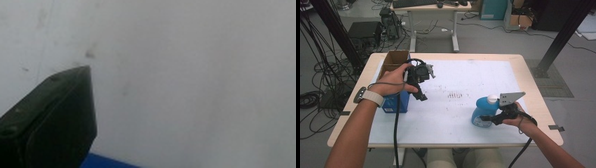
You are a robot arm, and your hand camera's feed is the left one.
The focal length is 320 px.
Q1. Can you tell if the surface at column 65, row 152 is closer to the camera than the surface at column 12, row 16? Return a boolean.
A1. true

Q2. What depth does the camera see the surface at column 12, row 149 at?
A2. approximately 6.7 centimetres

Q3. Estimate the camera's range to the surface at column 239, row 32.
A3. approximately 23.7 centimetres

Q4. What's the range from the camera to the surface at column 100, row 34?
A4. approximately 26.4 centimetres

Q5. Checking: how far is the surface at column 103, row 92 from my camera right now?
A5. approximately 26.9 centimetres

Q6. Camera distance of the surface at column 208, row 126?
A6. approximately 25.1 centimetres

